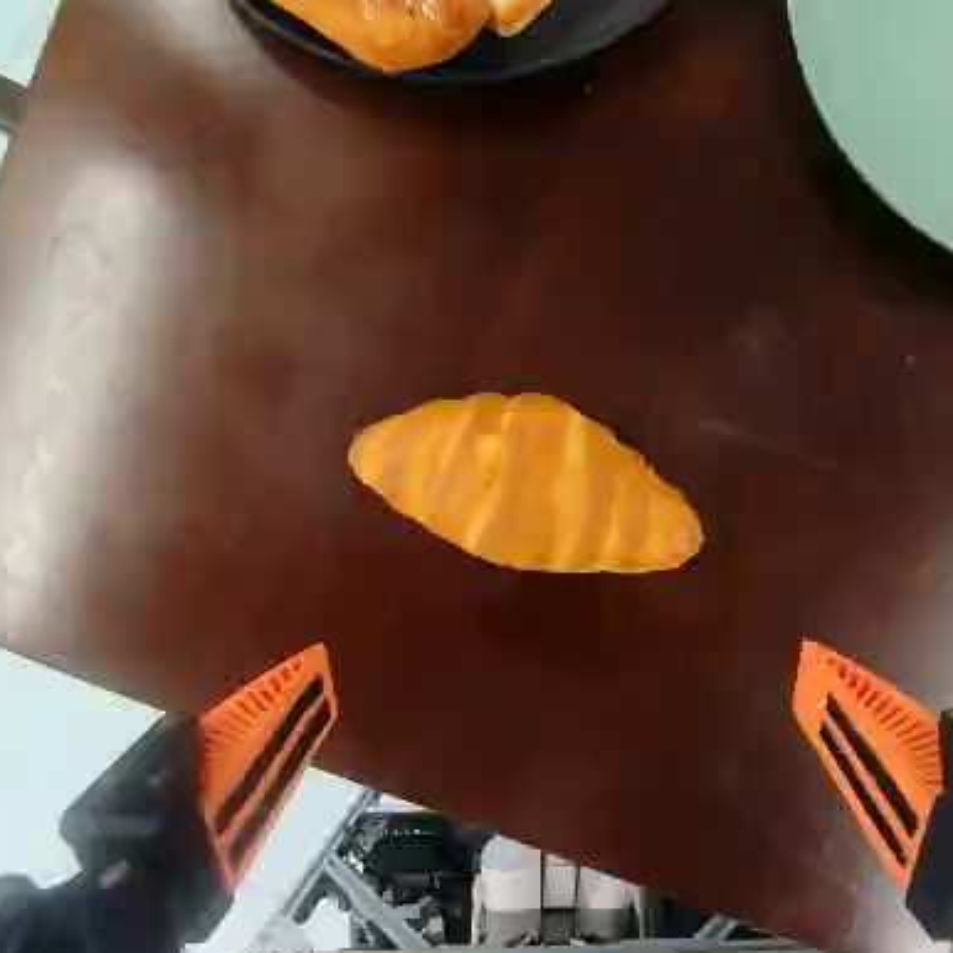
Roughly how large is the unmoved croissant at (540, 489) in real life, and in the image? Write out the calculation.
Physical size ≈ 12.8 cm
Endpoints: (395, 416), (684, 561)
Apparent size = sqrt((684 - 395)^2 + (561 - 416)^2) = 323 px
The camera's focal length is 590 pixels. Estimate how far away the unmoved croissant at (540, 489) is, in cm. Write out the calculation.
Depth = focal length * physical size / apparent size = 590 * 12.8 / 323 = 23.4 cm
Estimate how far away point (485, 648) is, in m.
0.265
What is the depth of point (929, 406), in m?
0.259
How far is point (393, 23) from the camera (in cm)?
20.5
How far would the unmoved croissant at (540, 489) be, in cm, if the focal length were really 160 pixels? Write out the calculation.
Depth = focal length * physical size / apparent size = 160 * 12.8 / 323 = 6.3 cm
